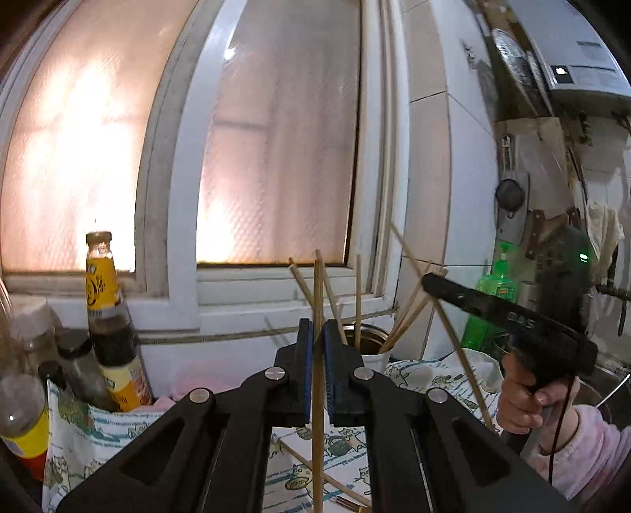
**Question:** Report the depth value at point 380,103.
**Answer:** Maybe 432 millimeters.

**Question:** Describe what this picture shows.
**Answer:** A black gripper holds a wooden stick upright in a kitchen, with bottles on the left, frosted windows behind, and a hand holding a black device on the right.

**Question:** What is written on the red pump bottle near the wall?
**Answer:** The pump bottle is green, not red.

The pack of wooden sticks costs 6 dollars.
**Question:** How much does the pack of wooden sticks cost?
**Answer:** The pack of wooden sticks costs 6 dollars.

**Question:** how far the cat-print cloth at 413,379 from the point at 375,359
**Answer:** Roughly 172 millimeters in a straight line.

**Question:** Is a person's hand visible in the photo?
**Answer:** Yes, a hand is visible on the right side.

